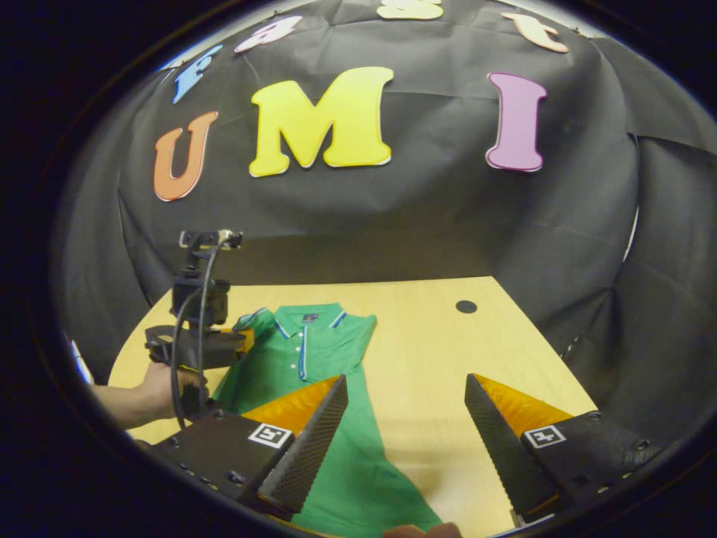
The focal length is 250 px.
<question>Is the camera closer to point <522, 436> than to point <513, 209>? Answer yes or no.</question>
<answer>Yes.</answer>
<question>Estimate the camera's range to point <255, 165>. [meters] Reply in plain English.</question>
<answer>0.503m.</answer>
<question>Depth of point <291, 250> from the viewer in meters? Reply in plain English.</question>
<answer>I'd say 0.611m.</answer>
